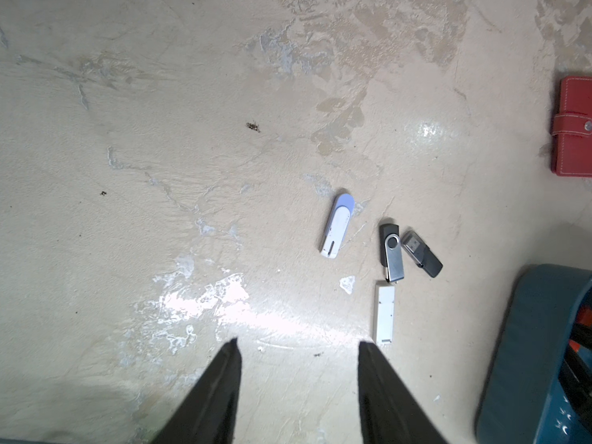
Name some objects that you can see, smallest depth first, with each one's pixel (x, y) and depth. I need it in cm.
1. white usb drive: [341, 212], 25.4 cm
2. black silver usb drive: [391, 255], 26.6 cm
3. white usb drive: [383, 331], 27.1 cm
4. black usb drive: [419, 251], 27.5 cm

